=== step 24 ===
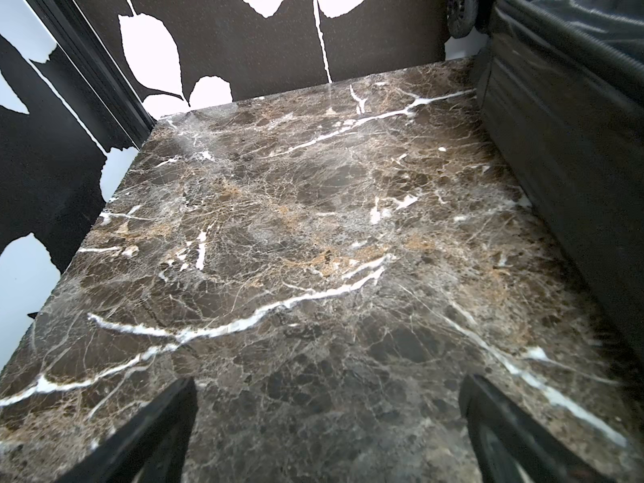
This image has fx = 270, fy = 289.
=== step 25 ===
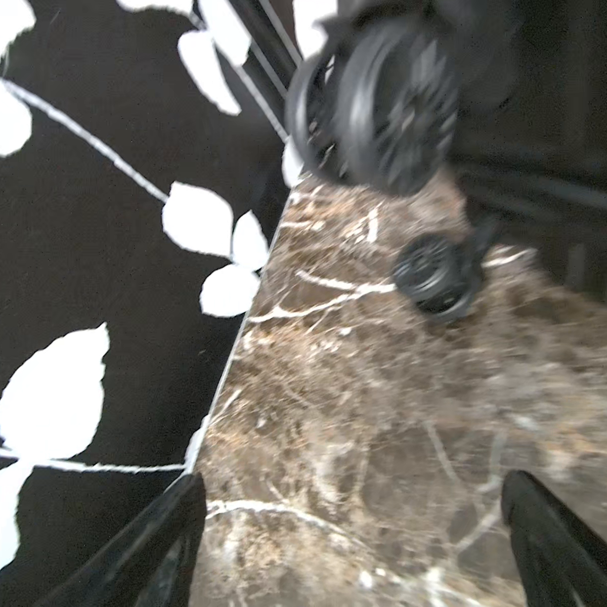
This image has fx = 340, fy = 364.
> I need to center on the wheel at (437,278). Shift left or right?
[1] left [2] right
[2]
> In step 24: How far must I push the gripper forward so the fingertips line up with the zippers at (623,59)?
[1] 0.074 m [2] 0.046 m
[1]
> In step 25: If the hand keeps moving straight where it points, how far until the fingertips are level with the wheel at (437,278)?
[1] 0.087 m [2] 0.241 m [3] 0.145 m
[3]
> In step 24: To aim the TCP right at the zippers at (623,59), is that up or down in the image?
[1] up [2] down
[1]
